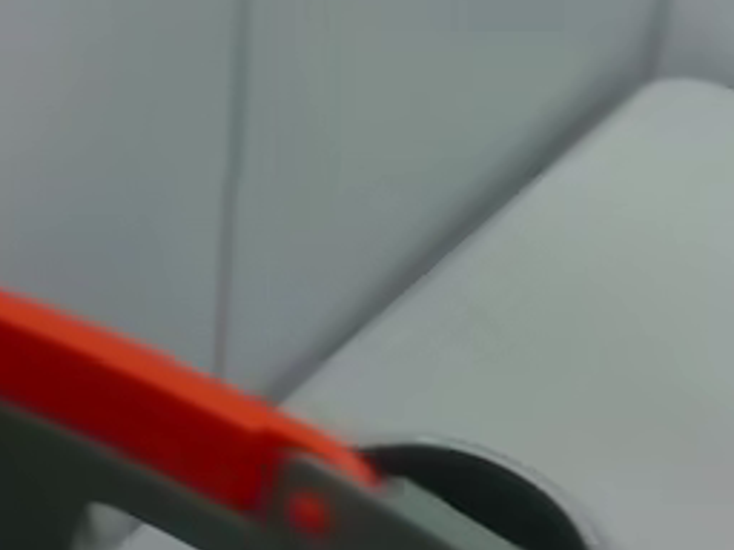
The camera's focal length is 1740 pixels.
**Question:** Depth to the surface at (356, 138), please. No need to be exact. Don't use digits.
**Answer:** six hundred forty-six millimetres

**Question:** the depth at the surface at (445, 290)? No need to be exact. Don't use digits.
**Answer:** seven hundred thirty-six millimetres

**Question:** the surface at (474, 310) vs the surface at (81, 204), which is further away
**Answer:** the surface at (474, 310)

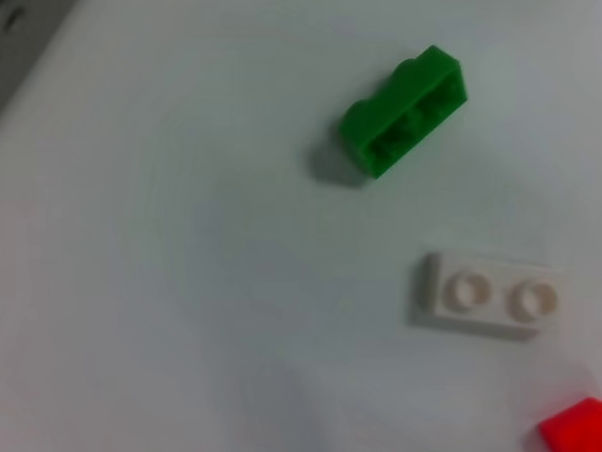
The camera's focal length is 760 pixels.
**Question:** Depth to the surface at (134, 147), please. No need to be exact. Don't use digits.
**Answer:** one hundred eighty-eight millimetres

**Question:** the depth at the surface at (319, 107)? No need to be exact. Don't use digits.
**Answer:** one hundred ninety-two millimetres

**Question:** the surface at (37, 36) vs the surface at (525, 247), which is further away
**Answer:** the surface at (525, 247)

